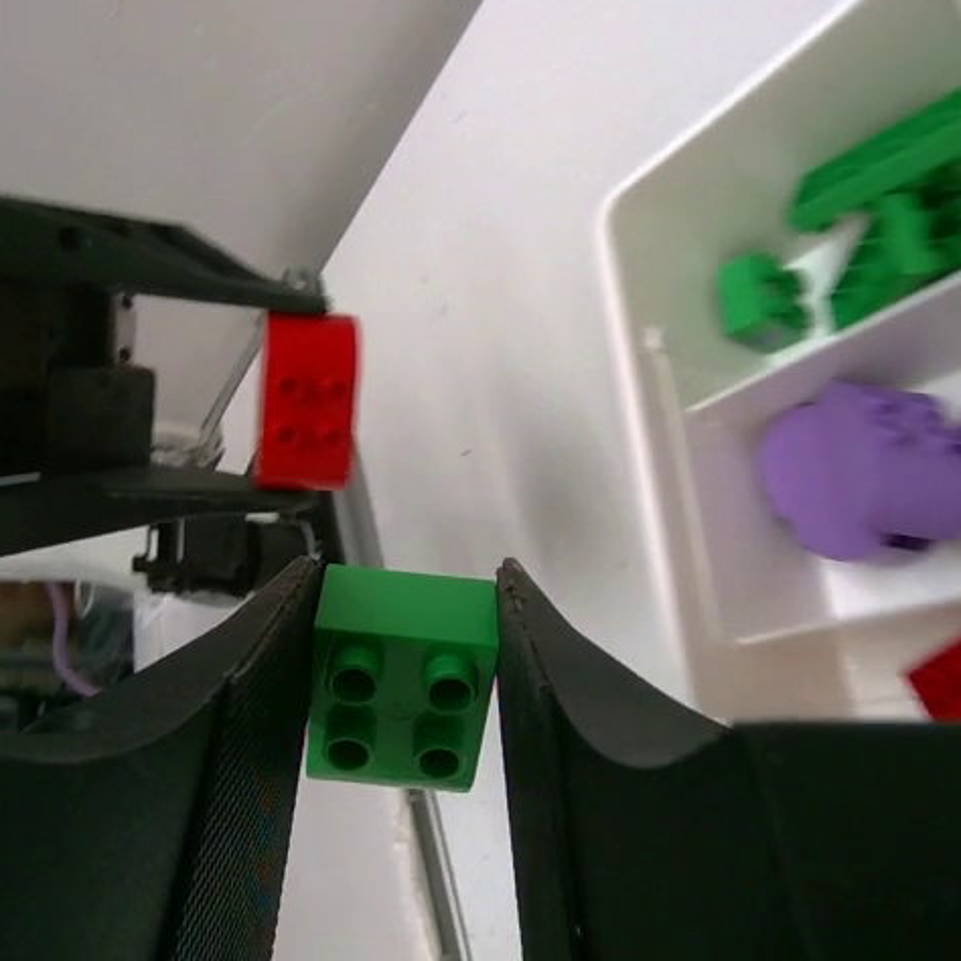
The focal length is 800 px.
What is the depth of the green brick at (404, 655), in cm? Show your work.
True size ≈ 3.7 cm
Edge pixels: (391, 784), (413, 575)
Apparent size = √((413 - 391)² + (784 - 575)²) = 210 px
Distance = focal length × true size / apparent size = 800 × 3.7 / 210 = 14.1 cm
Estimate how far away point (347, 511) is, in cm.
66.4
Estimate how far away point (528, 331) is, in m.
0.497
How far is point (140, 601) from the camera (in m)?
1.097
